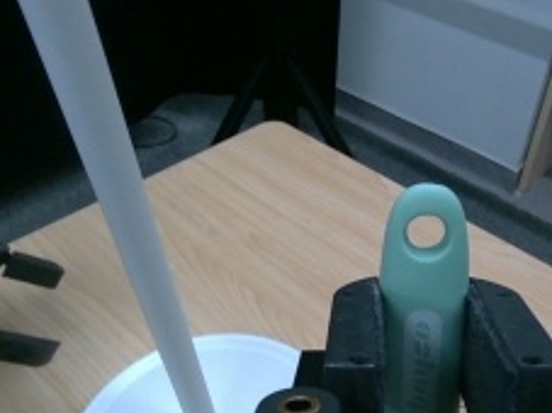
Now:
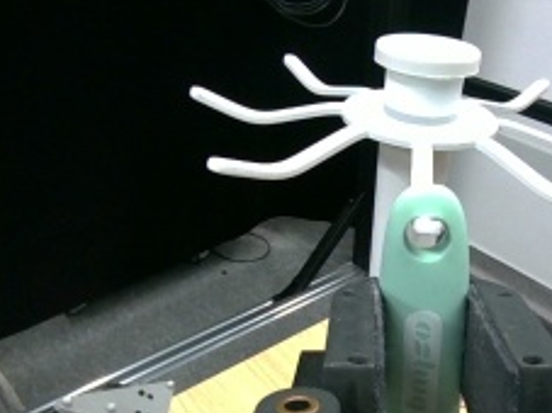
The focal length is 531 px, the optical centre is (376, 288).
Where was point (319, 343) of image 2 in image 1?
[190, 177]
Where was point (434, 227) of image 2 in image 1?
moved
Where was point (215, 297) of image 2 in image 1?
hidden
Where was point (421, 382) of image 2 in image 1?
moved
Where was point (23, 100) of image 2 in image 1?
out of view
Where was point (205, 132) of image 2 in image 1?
out of view
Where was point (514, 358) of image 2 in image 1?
on the gripper
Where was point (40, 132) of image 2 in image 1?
out of view
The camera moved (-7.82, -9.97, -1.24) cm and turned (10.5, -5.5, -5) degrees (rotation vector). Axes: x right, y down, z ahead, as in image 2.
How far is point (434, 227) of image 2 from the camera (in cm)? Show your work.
Same point in image 1: it moved, so can't triangulate
Depth by eye ~ 9.2 cm
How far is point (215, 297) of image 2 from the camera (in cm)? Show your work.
Same point in image 1: hidden, so can't triangulate
Depth by eye ~ 169.4 cm
